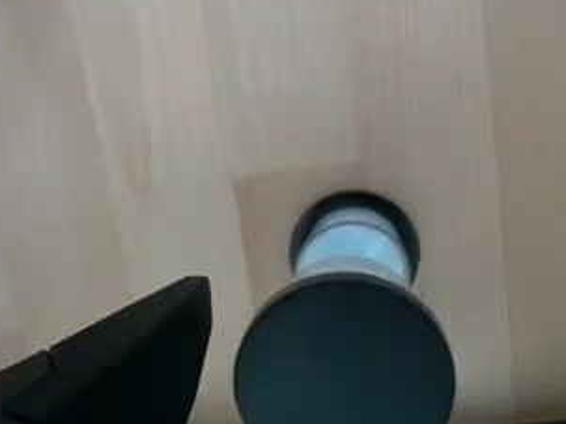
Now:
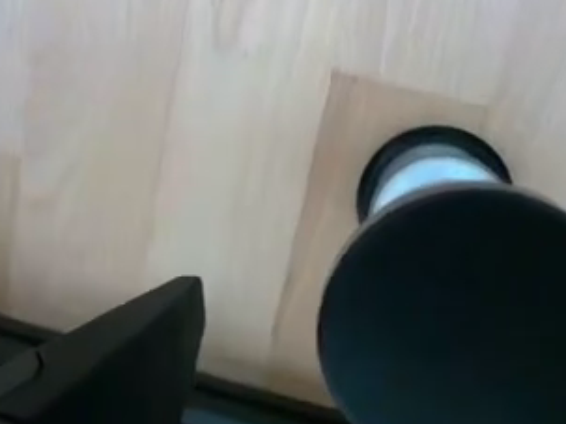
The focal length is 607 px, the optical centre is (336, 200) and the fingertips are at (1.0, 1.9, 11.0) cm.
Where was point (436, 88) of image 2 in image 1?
[314, 164]
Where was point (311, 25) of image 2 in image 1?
[201, 153]
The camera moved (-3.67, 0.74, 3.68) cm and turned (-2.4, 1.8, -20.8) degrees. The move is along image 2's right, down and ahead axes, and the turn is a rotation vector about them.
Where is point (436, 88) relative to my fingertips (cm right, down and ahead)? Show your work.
Match in image 1: (314, 164)
Lens distortion: small
With the camera's turn undone = (314, 164) rotated by (2.4, -1.8, 20.8) degrees = (314, 130)
Shift in x = 314 − 436 = -122 px
Pixels from centre = 314 − 336 = -22 px
Depth = (focal length × move right − pixels from centre × move ahead) ÷ shift = (607 × (-3.67) − (-22) × 3.68) ÷ (-122) = (-2227.69 − (-80.96)) ÷ (-122) = -2146.73 ÷ (-122) = 17.6 cm
Right of the camera = (x − centre x) × depth ÷ focal length = (436 − 336) × 17.6 ÷ 607 = 2.9 cm
Down from the camera = (y − centre y) × depth ÷ focal length = (88 − 200) × 17.6 ÷ 607 = -3.2 cm
From the fingertips = (right, down, depth) − fingertips = (2.9, -3.2, 17.6) − (1.0, 1.9, 11.0) = (1.9, -5.1, 6.6) cm
Between the fingers? no
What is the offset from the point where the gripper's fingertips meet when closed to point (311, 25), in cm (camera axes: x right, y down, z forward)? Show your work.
Match in image 1: (201, 153)
Lens distortion: small
With the camera's turn undone = (201, 153) rotated by (2.4, -1.8, 20.8) degrees = (211, 78)
Shift in x = 211 − 311 = -100 px
Pixels from centre = 211 − 336 = -125 px
Depth = (focal length × move right − pixels from centre × move ahead) ÷ shift = (607 × (-3.67) − (-125) × 3.68) ÷ (-100) = (-2227.69 − (-460)) ÷ (-100) = -1767.69 ÷ (-100) = 17.7 cm
Right of the camera = (x − centre x) × depth ÷ focal length = (311 − 336) × 17.7 ÷ 607 = -0.7 cm
Down from the camera = (y − centre y) × depth ÷ focal length = (25 − 200) × 17.7 ÷ 607 = -5.1 cm
From the fingertips = (right, down, depth) − fingertips = (-0.7, -5.1, 17.7) − (1.0, 1.9, 11.0) = (-1.7, -7.0, 6.7) cm
Between the fingers? no
